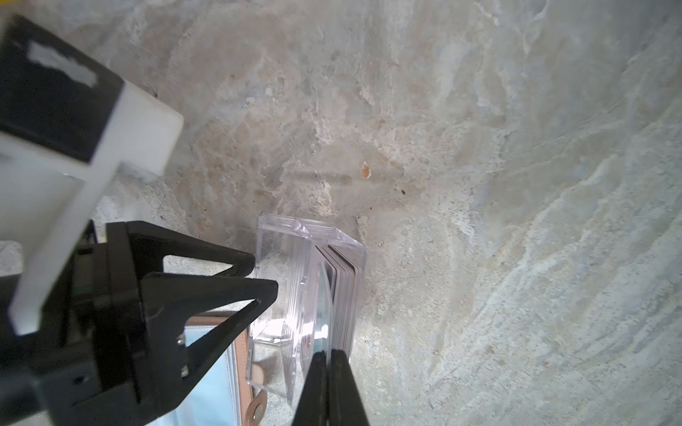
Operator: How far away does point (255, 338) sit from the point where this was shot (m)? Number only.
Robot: 0.210
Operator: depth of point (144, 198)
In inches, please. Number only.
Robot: 8.2
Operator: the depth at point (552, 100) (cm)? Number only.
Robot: 17.3
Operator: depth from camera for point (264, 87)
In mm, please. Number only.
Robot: 189
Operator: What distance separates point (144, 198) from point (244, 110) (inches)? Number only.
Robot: 4.4
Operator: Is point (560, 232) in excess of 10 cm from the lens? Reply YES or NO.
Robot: YES.
